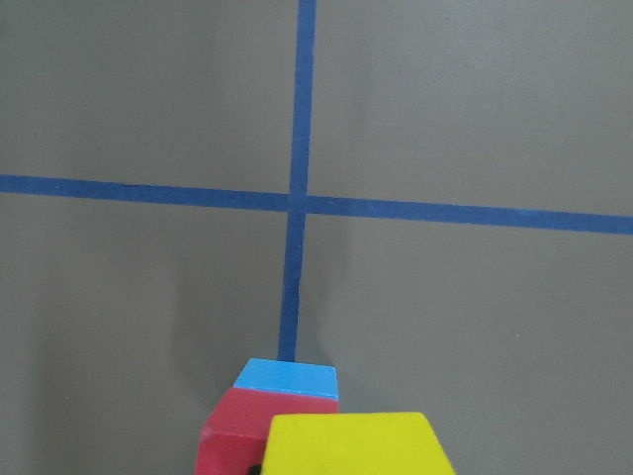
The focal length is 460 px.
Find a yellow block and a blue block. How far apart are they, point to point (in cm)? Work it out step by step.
Yellow block: pixel (383, 442), depth ~ 12.8 cm
Blue block: pixel (315, 376), depth ~ 23.4 cm
Gap across the image ~ 2.3 cm
Depth gap = 23.4 - 12.8 = 10.6 cm
Total distance = sqrt(gap across the image**2 + depth gap**2) = sqrt(2.3**2 + 10.6**2) = 10.8 cm
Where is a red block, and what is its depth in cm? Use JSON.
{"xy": [233, 435], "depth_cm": 16.1}
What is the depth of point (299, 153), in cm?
25.8
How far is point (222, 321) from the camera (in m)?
0.258
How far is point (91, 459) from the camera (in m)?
0.260
